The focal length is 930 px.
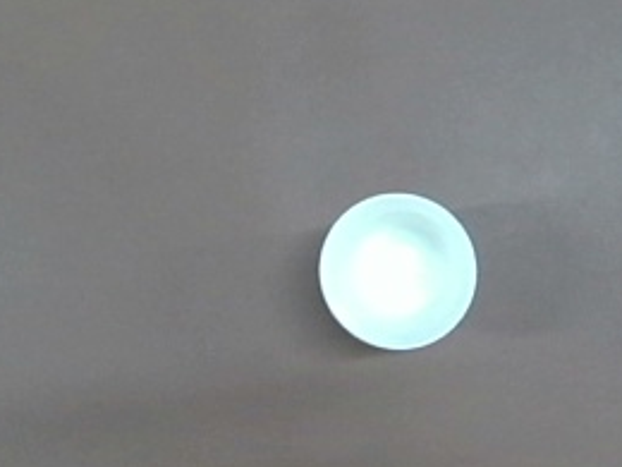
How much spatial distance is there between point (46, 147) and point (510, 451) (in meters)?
0.322

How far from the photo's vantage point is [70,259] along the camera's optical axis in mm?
557

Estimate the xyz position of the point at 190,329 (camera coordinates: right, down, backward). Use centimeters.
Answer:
(-7.0, 5.7, -54.7)

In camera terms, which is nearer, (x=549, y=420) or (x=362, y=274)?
(x=362, y=274)

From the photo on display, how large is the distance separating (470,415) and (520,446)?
1.35 inches

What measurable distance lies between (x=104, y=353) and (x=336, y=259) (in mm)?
171

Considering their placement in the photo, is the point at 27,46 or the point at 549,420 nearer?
the point at 549,420

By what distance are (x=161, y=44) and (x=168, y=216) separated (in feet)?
0.322

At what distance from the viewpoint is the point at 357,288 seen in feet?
1.560

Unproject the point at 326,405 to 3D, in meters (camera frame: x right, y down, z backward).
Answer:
(0.009, 0.101, -0.535)

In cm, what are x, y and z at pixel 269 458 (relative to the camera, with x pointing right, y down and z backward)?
(-2.4, 13.2, -53.9)

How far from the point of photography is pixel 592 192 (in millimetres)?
518

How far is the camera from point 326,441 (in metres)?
0.535

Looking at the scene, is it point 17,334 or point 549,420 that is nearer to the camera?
point 549,420

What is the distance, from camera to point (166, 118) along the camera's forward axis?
551 mm

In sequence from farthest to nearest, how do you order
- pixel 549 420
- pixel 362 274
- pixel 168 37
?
pixel 168 37, pixel 549 420, pixel 362 274

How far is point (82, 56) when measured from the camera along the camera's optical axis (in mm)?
559

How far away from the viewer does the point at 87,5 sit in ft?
1.833

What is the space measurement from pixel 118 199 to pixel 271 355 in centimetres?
12.7

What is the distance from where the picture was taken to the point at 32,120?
562 millimetres

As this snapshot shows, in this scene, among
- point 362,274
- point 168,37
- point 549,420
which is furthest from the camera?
point 168,37

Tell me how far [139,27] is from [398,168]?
0.169 metres

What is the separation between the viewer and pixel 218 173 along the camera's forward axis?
0.547 metres
